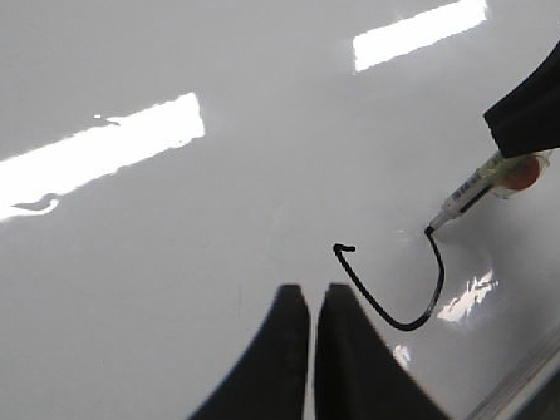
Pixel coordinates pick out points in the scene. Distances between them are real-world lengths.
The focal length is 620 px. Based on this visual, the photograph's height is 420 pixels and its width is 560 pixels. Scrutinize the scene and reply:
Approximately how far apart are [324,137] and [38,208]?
186mm

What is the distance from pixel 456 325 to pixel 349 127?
150mm

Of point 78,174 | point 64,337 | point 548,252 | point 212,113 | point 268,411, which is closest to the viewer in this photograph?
point 268,411

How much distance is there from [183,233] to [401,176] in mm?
168

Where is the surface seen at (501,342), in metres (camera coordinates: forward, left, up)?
(0.413, -0.147, -0.087)

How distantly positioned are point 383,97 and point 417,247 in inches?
4.73

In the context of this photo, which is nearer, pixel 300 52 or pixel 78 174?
pixel 78 174

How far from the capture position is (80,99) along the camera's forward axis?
1.140ft

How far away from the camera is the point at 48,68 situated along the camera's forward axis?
13.60 inches

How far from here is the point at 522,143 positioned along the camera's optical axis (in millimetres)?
359

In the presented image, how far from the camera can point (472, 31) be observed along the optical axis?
54.7 cm

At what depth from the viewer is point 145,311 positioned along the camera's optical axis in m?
0.319

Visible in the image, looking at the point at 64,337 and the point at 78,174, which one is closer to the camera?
the point at 64,337

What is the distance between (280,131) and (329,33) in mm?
109

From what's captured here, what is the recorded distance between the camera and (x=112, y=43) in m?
0.370

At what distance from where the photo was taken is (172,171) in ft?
1.168

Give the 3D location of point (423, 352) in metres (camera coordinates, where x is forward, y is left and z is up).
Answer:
(0.382, -0.087, -0.086)

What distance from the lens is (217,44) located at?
0.406 m

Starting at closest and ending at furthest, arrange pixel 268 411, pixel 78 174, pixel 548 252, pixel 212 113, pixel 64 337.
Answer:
pixel 268 411 < pixel 64 337 < pixel 78 174 < pixel 212 113 < pixel 548 252

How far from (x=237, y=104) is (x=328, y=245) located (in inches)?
4.19

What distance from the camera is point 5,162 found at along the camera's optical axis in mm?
317

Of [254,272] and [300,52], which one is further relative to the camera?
[300,52]

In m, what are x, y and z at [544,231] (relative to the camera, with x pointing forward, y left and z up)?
(0.479, -0.207, -0.017)
